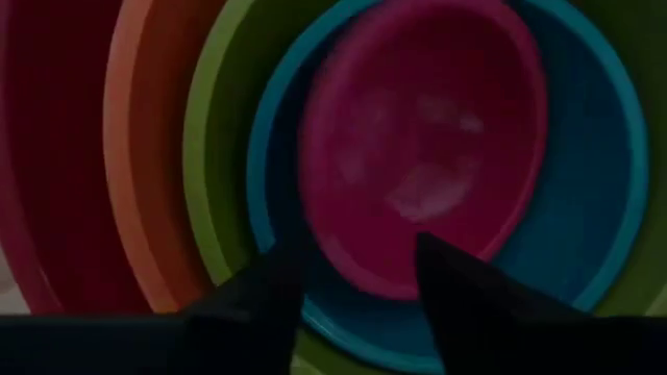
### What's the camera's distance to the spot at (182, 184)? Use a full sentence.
Along the camera's viewing axis, the spot at (182, 184) is 10.8 centimetres out.

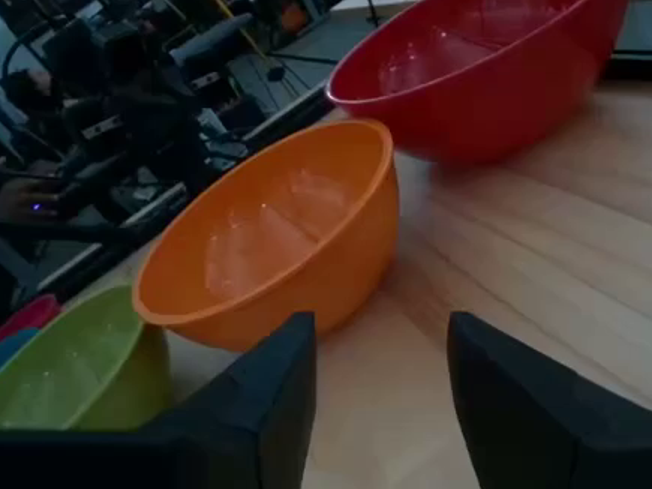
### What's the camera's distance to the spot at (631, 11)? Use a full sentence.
Along the camera's viewing axis, the spot at (631, 11) is 46.0 centimetres out.

